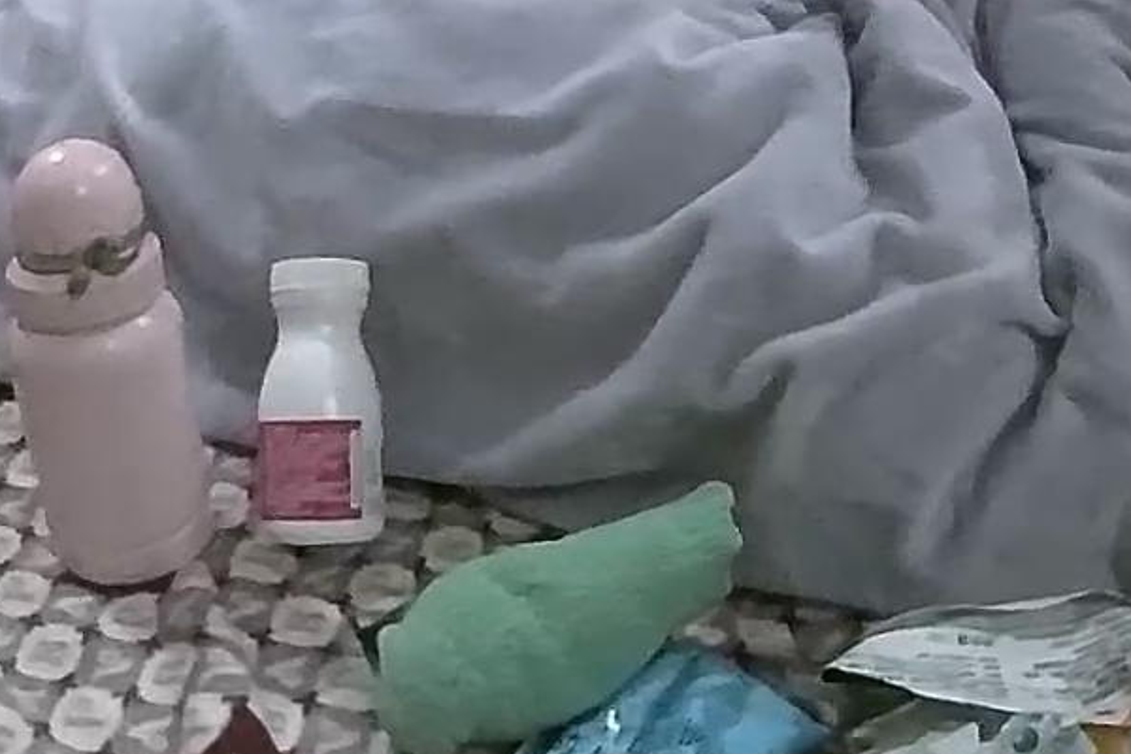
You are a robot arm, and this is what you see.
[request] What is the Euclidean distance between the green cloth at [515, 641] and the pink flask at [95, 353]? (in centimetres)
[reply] Around 17.5 cm, point to point.
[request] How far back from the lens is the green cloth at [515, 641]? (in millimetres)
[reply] Approximately 346 mm.
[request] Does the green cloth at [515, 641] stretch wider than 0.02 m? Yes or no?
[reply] Yes
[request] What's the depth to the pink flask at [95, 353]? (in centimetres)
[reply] The depth is 37.6 cm.
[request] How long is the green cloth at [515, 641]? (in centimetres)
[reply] close to 11.7 cm
